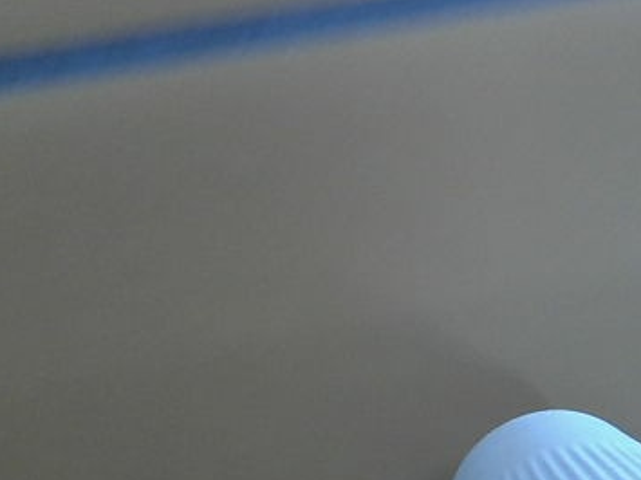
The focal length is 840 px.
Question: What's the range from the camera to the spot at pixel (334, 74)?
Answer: It's roughly 28.2 cm from the lens.

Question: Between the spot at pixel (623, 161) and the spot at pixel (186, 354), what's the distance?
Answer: I get 16.2 cm.

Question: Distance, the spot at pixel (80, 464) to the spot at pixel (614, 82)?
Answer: About 22.0 cm, straight-line.

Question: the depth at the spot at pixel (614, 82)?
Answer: About 28.3 cm.

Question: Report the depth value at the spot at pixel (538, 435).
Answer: Approximately 22.2 cm.

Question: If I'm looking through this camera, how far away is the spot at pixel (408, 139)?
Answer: The camera is 28.2 cm from the spot at pixel (408, 139).

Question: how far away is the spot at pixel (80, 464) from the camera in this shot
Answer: Somewhere near 28.0 cm.

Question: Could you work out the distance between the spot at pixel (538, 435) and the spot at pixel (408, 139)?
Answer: About 11.0 cm, straight-line.

